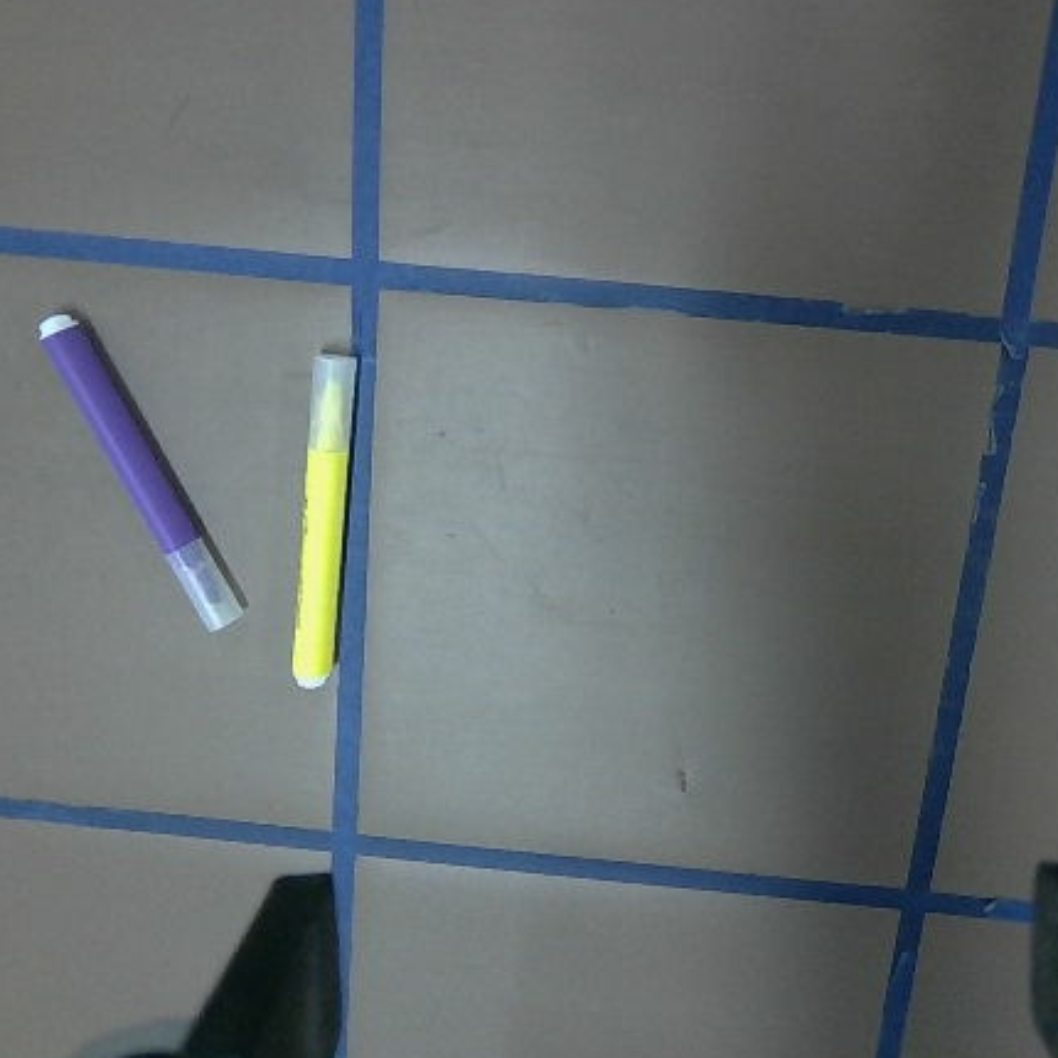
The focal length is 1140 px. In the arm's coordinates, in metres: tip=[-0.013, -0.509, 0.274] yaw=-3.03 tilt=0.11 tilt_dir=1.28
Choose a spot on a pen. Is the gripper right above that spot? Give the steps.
Pen: at (67, 338)
Spot straight below the gripper: (657, 478)
Gap right in the picture ≈ -0.220 m
Gap up in the picture ≈ 0.058 m
Picture right, in the arm's axes = (cos(yaw), sin(yaw)) = (cos(-3.03), sin(-3.03)) = (-0.994, -0.111)
Picture up, in the arm's axes = (-sin(yaw), cos(yaw)) = (0.111, -0.994)
Move = gap right × picture right + gap up × picture up = -0.220 × (-0.994, -0.111) + 0.058 × (0.111, -0.994) = (0.225, -0.033) m
New position = tip + move = (-0.013, -0.509) + (0.225, -0.033) = (0.212, -0.542) m
Distance to move = √(0.225² + (-0.033)²) = 0.227 m
Lined up (within 0.02 m)? 0.227 ≥ 0.02, so no
